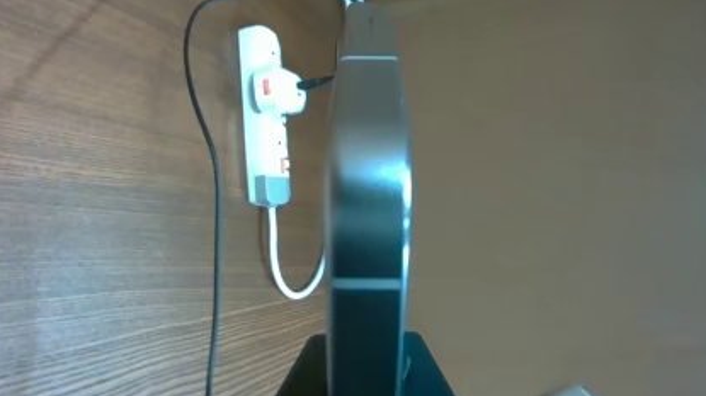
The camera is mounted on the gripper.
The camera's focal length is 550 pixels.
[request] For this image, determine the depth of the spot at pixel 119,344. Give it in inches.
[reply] Roughly 17.2 inches
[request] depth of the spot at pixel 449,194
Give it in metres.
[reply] Roughly 0.959 metres
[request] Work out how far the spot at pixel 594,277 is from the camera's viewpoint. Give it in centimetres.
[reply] Roughly 86.8 centimetres
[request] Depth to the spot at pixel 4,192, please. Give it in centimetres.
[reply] Roughly 36.1 centimetres
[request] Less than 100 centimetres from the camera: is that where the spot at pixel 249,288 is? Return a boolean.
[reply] True
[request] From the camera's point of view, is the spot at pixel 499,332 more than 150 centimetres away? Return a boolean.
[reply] False
